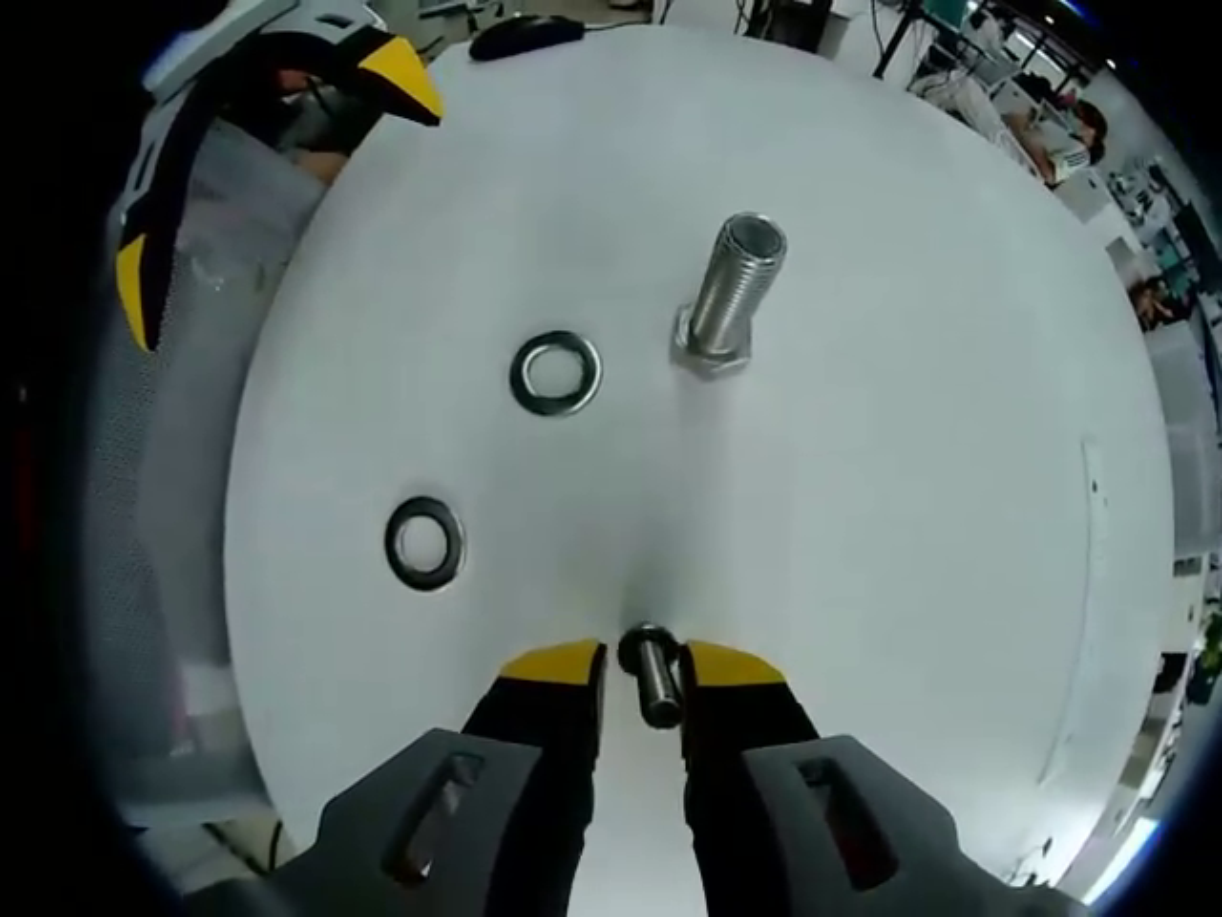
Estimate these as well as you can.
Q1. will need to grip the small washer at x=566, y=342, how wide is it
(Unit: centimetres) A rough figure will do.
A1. 3 centimetres

